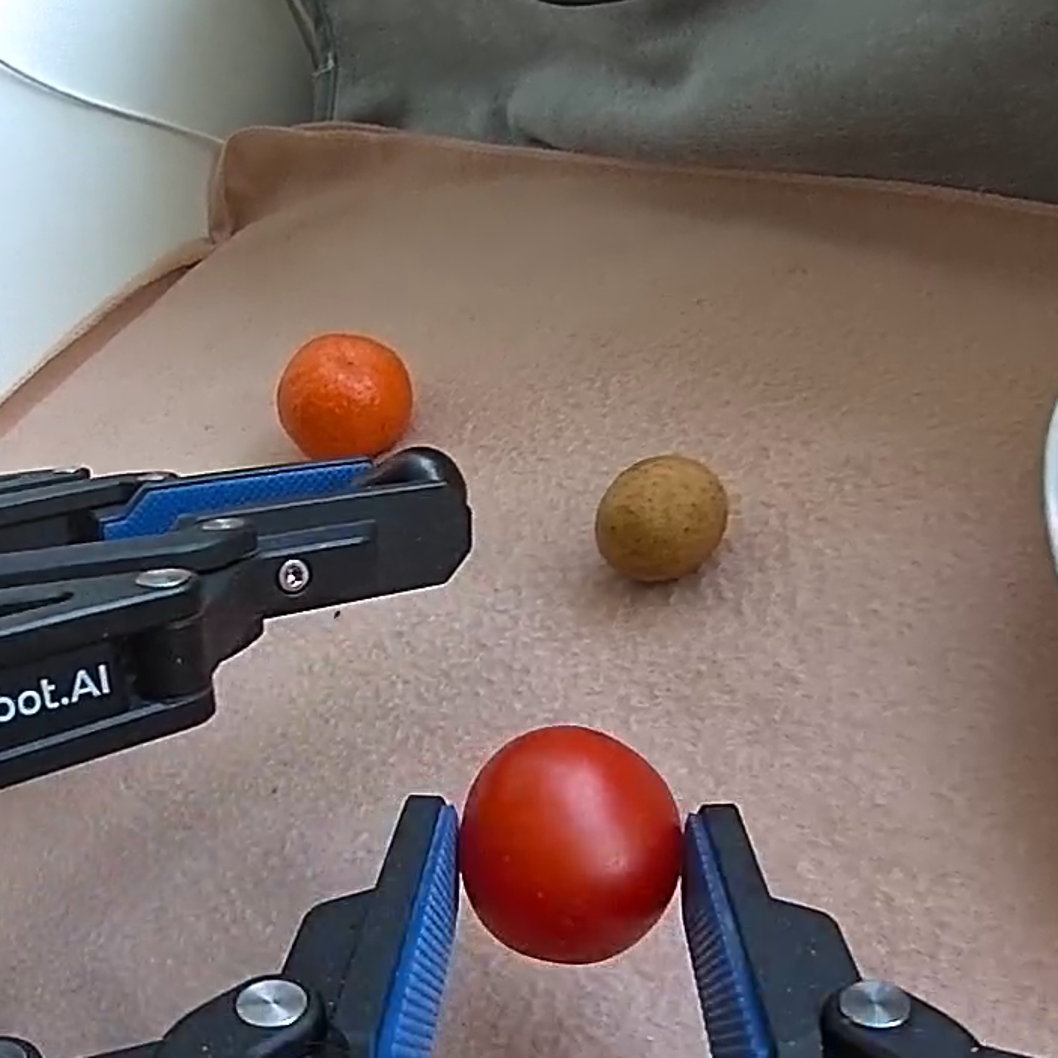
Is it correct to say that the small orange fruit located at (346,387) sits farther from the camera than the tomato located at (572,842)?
yes
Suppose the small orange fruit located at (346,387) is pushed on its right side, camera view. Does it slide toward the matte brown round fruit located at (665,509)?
no
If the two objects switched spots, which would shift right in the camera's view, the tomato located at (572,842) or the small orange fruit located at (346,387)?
the small orange fruit
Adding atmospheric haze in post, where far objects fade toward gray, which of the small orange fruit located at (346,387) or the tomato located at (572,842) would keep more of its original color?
the tomato
